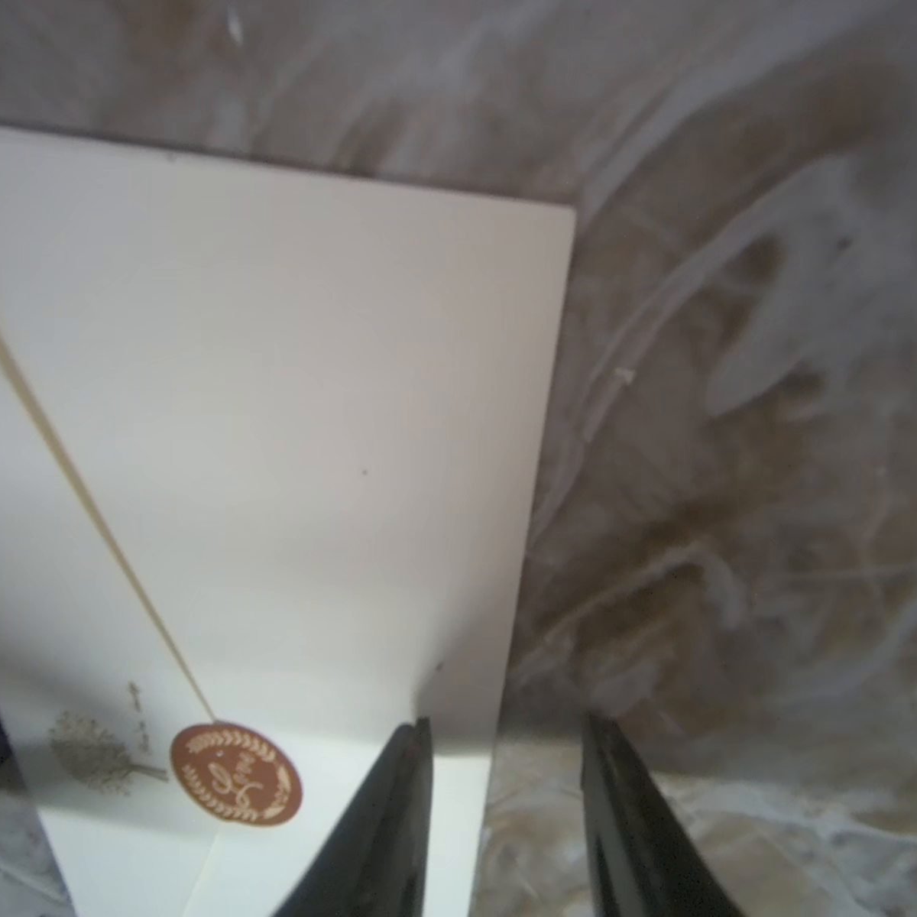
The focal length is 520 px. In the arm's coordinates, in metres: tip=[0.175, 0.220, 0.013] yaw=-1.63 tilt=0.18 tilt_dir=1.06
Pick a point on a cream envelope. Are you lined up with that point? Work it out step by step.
Cream envelope: pixel (215, 367)
Spot straight below the gripper: (512, 739)
Gap right in the picture ~ -0.045 m
Gap up in the picture ~ 0.064 m
Picture right, in the arm's axes = (cos(yaw), sin(yaw)) = (cos(-1.63), sin(-1.63)) = (-0.059, -0.998)
Picture up, in the arm's axes = (-sin(yaw), cos(yaw)) = (0.998, -0.059)
Move = gap right * picture right + gap up * picture up = -0.045 * (-0.059, -0.998) + 0.064 * (0.998, -0.059) = (0.067, 0.041) m
Goal = tip + move = (0.175, 0.220) + (0.067, 0.041) = (0.242, 0.261) m
Length of the move = sqrt(0.067**2 + 0.041**2) = 0.079 m
Lined up (within 0.02 m)? 0.079 >= 0.02, so no
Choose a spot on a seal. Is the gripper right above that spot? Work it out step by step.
Seal: pixel (236, 775)
Spot straight below the gripper: (512, 739)
Gap right in the picture ~ -0.060 m
Gap up in the picture ~ -0.021 m
Picture right, in the arm's axes = (cos(yaw), sin(yaw)) = (cos(-1.63), sin(-1.63)) = (-0.059, -0.998)
Picture up, in the arm's axes = (-sin(yaw), cos(yaw)) = (0.998, -0.059)
Move = gap right * picture right + gap up * picture up = -0.060 * (-0.059, -0.998) + (-0.021) * (0.998, -0.059) = (-0.017, 0.061) m
Goal = tip + move = (0.175, 0.220) + (-0.017, 0.061) = (0.158, 0.281) m
Length of the move = sqrt((-0.017)**2 + 0.061**2) = 0.063 m
Lined up (within 0.02 m)? 0.063 >= 0.02, so no
